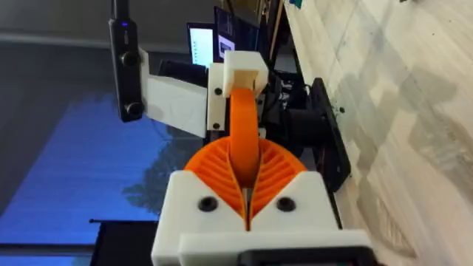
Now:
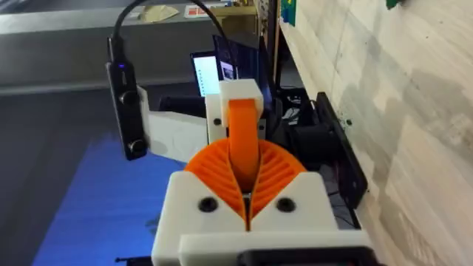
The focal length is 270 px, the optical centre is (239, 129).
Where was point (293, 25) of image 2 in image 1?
[298, 7]
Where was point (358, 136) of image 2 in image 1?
[349, 124]
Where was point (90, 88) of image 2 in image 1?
[77, 44]
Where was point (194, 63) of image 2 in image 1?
[189, 33]
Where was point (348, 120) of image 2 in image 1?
[341, 108]
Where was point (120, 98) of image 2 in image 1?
[121, 58]
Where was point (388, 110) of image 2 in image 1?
[383, 102]
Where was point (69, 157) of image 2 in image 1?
[49, 113]
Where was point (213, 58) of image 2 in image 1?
[211, 31]
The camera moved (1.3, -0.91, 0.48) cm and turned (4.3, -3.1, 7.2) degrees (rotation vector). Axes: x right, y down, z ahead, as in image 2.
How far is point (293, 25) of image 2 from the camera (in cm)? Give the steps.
Same point in image 1: (298, 7)
Lens distortion: small
With the camera's turn undone = (298, 7) rotated by (-4.3, 3.1, -7.2) degrees = (297, 22)
Disparity in x = 297 - 293 = 4 px, too small to triangulate
Depth by eye ≈ 66.4 cm
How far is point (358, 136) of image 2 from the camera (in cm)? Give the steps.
Same point in image 1: (349, 124)
Lens distortion: small
With the camera's turn undone = (349, 124) rotated by (-4.3, 3.1, -7.2) degrees = (366, 129)
Disparity in x = 366 - 358 = 8 px, too small to triangulate
Depth by eye ≈ 36.5 cm
